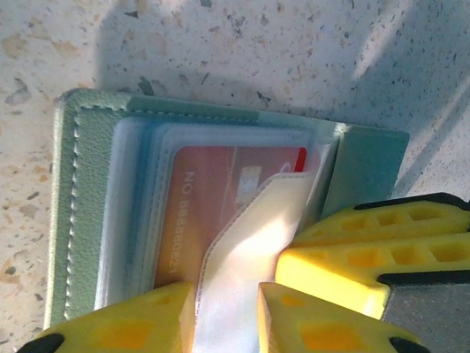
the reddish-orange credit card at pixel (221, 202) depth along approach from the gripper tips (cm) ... 0.9
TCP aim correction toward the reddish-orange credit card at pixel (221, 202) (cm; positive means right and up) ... [-0.1, 2.5]
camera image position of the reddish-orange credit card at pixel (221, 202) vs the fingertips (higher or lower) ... higher
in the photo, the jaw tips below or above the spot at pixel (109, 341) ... above
